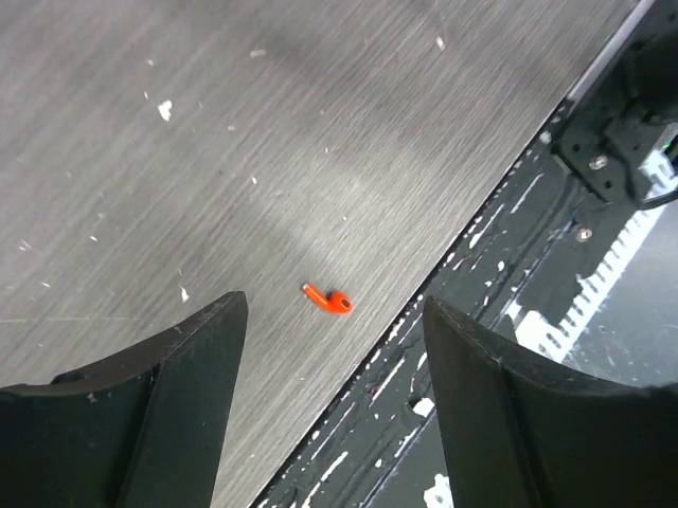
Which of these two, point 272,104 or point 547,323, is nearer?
point 272,104

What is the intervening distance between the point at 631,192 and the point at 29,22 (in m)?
0.41

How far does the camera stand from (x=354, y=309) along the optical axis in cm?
27.1

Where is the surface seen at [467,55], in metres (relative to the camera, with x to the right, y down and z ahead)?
(0.089, -0.139, 0.286)

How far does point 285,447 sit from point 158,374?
0.686 ft

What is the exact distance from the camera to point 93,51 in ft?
0.74

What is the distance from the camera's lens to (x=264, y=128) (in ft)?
0.82

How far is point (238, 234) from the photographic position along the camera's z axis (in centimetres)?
24.9

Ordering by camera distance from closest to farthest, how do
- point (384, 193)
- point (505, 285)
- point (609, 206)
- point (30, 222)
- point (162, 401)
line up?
point (162, 401) → point (30, 222) → point (384, 193) → point (505, 285) → point (609, 206)

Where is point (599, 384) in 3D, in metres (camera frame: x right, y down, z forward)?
(0.045, 0.022, 0.071)

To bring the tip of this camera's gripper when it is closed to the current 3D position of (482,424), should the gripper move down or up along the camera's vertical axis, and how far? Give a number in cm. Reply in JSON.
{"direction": "down", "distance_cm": 1.9}

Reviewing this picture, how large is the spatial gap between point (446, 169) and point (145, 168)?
191 millimetres

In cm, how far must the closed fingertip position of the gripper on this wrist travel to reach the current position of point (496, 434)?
7.8

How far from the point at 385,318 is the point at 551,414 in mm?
217

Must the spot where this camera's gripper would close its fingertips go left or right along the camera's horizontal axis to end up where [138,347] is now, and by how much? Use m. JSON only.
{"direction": "left", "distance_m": 0.043}

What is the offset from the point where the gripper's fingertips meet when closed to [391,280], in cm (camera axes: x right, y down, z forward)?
(3.7, 0.0, 12.8)

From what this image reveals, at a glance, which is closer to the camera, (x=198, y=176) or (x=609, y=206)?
(x=198, y=176)

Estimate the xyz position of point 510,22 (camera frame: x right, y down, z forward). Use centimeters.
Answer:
(12.2, -16.7, 29.5)

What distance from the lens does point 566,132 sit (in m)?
0.30

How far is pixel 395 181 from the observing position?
0.903ft

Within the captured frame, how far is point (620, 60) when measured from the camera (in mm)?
312

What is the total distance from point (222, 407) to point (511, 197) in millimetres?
254

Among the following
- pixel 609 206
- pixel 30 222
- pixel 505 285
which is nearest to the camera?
pixel 30 222

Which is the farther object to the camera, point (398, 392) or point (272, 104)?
point (398, 392)

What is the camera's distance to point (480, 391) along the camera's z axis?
0.09 m

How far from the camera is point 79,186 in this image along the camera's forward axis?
0.739ft

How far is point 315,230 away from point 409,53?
0.13 m
